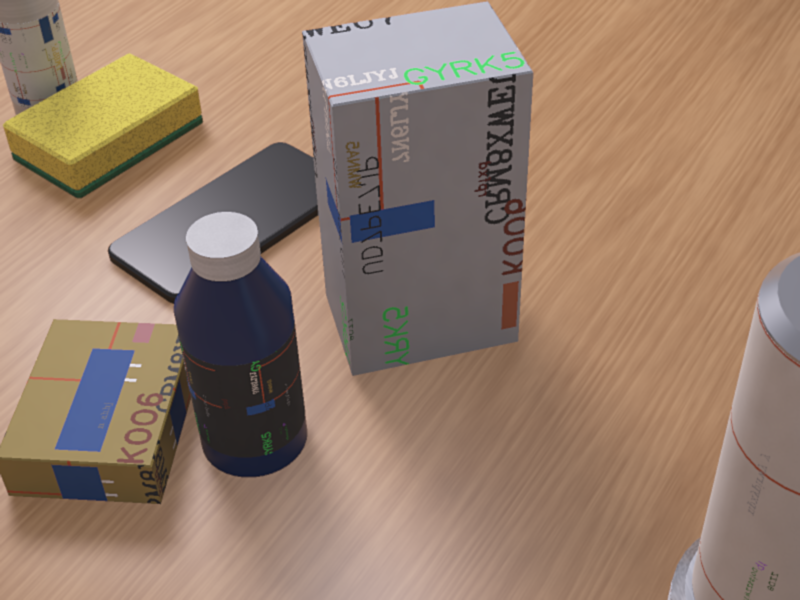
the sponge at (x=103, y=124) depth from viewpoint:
75 centimetres.
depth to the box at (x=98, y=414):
58 centimetres.
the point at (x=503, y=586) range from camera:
54 centimetres.
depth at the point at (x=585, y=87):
82 centimetres.
